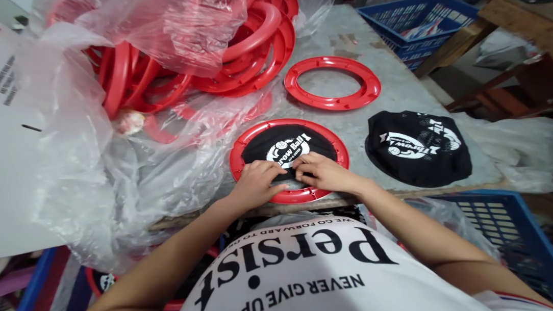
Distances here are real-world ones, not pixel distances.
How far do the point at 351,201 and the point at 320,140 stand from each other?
20.1cm

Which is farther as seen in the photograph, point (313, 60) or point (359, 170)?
point (313, 60)

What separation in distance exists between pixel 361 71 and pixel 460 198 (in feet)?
2.784

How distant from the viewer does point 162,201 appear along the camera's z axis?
0.353 m

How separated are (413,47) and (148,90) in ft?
4.932

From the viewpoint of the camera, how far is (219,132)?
1.328 feet

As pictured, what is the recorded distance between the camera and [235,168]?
39.7 centimetres

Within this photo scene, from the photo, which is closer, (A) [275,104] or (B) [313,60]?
(A) [275,104]

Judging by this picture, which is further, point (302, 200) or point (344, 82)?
point (344, 82)

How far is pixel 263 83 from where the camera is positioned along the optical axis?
0.418 metres

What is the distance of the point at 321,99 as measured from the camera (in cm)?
49.5

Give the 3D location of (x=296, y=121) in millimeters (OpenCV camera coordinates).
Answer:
(57, -129, 448)

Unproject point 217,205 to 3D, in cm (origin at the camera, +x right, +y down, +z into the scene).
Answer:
(-10.6, 11.8, 29.9)

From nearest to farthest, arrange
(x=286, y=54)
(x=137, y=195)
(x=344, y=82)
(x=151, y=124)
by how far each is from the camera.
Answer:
(x=137, y=195) < (x=286, y=54) < (x=151, y=124) < (x=344, y=82)

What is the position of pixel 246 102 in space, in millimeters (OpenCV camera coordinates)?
(-82, -191, 419)

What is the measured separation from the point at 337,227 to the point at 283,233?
0.244ft

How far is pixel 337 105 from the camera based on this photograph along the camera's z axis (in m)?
0.468

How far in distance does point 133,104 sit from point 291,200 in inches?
23.52

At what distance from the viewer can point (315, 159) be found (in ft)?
1.104

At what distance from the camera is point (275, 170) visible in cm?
32.5

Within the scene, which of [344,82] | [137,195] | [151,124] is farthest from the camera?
[344,82]

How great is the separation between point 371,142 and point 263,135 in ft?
0.952

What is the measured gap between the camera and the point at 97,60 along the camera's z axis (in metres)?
0.483
